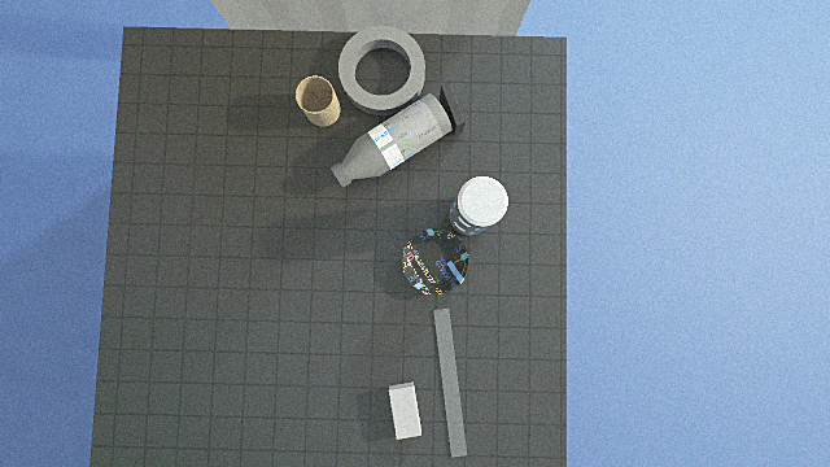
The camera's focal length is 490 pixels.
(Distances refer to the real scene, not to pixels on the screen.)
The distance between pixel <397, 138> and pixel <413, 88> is 0.082m.
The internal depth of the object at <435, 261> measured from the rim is 0.017m.
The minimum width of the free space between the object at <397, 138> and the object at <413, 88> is 0.009m.
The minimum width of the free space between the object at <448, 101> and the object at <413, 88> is 0.027m.
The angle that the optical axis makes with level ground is 85 deg.
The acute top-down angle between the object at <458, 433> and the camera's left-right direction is 83 deg.
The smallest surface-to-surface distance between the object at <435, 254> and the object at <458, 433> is 0.026m.
